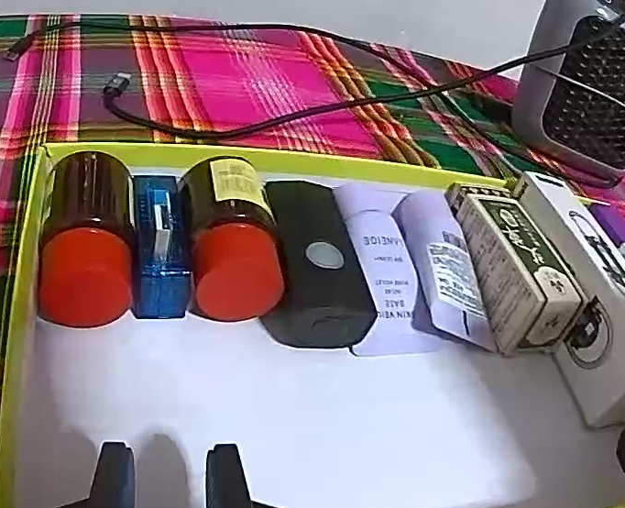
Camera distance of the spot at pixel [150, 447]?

Somewhere near 5.7 inches.

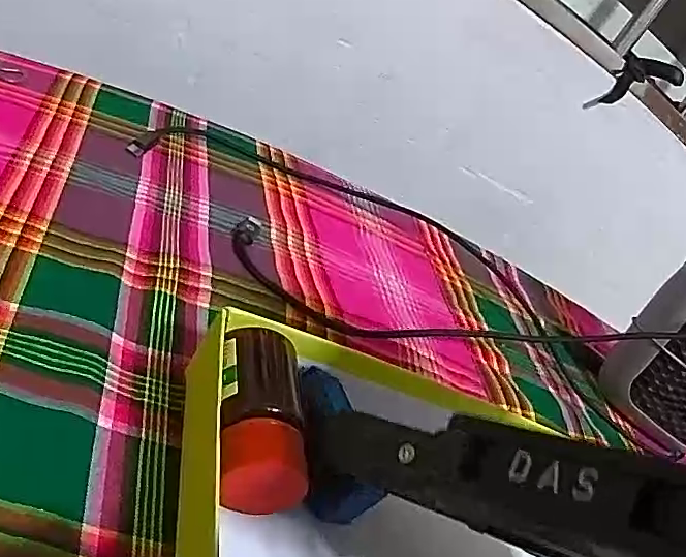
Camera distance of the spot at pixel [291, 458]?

Somewhere near 7.1 inches.

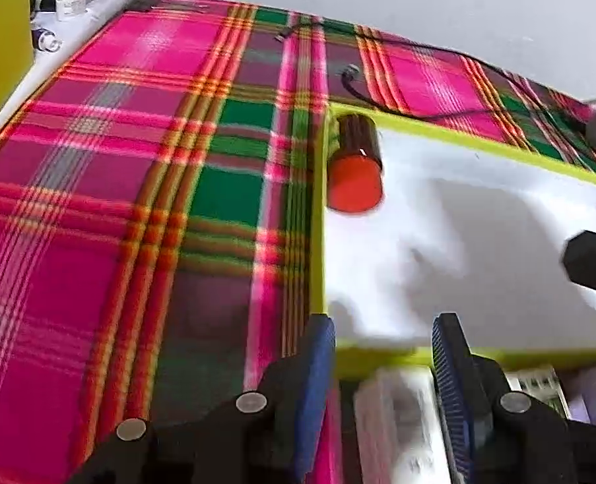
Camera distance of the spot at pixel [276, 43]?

Somewhere near 13.9 inches.

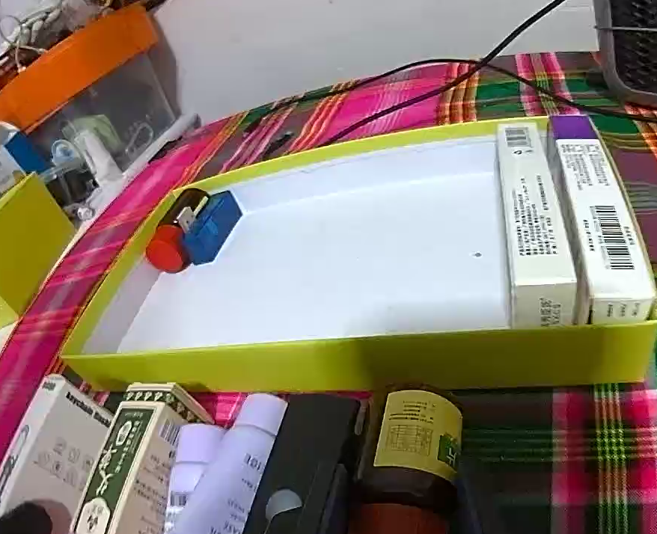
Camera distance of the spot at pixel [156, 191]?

Somewhere near 18.4 inches.

